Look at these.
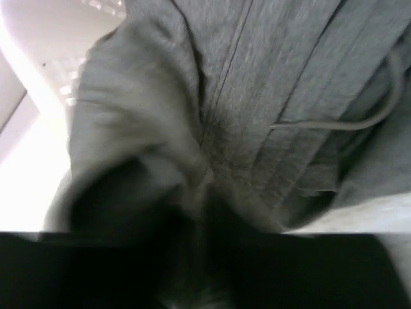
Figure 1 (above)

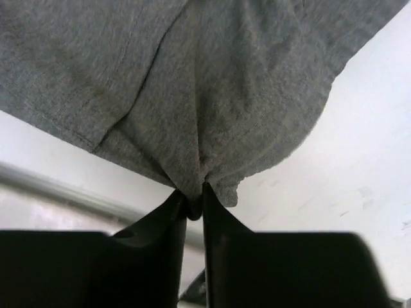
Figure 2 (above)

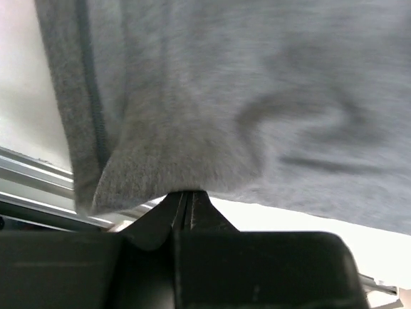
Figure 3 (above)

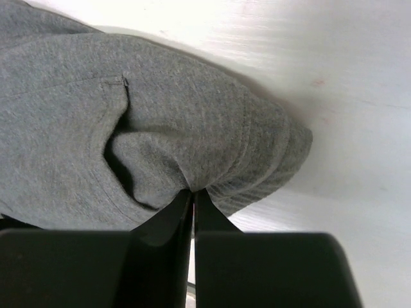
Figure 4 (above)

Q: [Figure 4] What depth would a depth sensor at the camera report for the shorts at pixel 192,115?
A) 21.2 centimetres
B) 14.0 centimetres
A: B)
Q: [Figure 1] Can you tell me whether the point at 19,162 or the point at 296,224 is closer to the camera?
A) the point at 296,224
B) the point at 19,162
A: A)
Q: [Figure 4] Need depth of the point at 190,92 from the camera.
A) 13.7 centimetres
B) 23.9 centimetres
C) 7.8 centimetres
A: A)
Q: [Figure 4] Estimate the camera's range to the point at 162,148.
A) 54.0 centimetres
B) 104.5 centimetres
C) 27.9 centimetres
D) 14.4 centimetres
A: D)
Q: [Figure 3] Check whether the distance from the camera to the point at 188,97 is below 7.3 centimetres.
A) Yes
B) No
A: B)
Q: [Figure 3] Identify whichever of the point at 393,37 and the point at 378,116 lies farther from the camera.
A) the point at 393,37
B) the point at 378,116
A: B)
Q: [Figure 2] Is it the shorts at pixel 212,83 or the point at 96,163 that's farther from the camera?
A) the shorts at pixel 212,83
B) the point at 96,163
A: B)
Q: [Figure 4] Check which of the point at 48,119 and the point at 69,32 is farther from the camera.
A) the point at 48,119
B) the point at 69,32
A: A)
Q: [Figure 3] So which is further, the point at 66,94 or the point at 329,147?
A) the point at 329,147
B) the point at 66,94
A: A)
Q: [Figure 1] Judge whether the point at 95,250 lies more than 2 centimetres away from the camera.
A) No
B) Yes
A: B)
